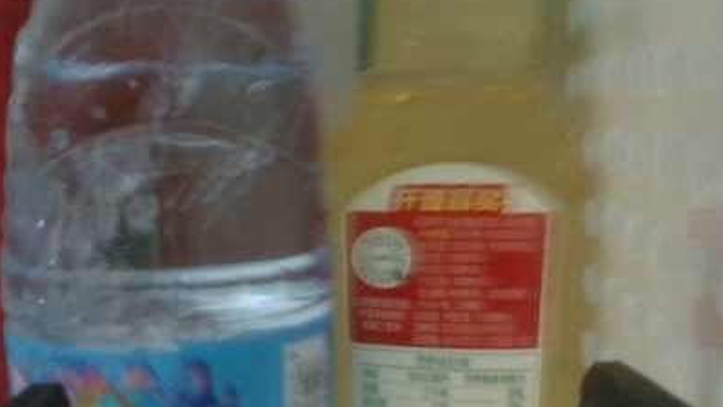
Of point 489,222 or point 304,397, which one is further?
point 489,222

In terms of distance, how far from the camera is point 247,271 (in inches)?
6.85

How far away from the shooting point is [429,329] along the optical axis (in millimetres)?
211

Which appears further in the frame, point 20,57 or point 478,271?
point 478,271

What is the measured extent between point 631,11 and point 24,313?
0.174 meters

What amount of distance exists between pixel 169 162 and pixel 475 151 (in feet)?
0.264

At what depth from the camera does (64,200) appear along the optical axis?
0.575 ft

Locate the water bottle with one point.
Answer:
(173, 228)

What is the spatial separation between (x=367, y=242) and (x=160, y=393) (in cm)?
7.1

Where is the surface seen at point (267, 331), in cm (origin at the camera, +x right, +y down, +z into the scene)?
(-2.0, 2.7, 17.0)

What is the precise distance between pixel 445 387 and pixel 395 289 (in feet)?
0.093

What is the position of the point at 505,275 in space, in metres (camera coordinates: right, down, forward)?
(0.036, 0.018, 0.211)

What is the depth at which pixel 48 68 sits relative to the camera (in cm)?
18.5

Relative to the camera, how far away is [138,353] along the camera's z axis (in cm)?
16.2

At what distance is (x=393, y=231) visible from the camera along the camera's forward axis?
21.1 cm

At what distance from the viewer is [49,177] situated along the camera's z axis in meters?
0.178

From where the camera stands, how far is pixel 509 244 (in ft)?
0.691

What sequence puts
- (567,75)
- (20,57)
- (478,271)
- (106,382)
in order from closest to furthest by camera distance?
(106,382) → (20,57) → (478,271) → (567,75)
